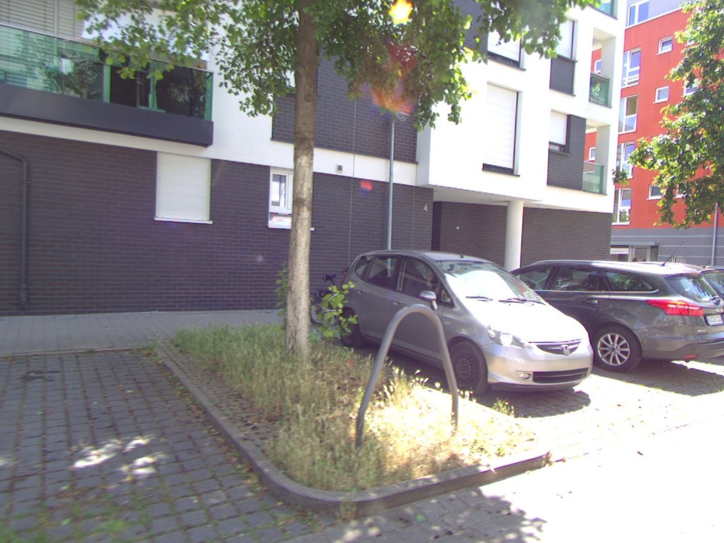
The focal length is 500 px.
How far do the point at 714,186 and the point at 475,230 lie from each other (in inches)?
250

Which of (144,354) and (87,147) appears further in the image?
(87,147)

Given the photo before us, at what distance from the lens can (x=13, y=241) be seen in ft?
27.1

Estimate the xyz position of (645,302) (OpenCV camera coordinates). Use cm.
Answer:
(381, 40, 689)

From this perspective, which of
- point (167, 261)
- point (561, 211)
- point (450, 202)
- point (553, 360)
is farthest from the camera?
point (561, 211)

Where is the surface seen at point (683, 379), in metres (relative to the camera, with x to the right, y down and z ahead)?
(4.23, 1.37, 6.76)

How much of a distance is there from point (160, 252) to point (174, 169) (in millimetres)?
1602

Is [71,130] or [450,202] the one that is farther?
[450,202]

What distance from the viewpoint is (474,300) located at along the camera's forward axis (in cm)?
570

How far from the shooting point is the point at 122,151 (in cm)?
910

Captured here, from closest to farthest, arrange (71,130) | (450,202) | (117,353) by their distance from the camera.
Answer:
(117,353) → (71,130) → (450,202)

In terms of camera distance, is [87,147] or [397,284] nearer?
[397,284]

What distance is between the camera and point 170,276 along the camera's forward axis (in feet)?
32.0

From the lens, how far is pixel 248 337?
6.05 m

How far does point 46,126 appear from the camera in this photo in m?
8.40

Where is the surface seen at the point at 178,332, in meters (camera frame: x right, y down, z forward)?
(-2.58, 0.82, 6.91)

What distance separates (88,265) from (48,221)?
977mm

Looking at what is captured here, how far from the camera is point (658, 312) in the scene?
678 cm

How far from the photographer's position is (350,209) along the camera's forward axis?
12.0 metres

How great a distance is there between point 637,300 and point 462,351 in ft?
9.93

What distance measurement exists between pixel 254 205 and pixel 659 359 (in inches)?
310

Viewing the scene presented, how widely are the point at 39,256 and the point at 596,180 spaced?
16.6m

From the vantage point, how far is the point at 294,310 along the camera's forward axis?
5446 millimetres
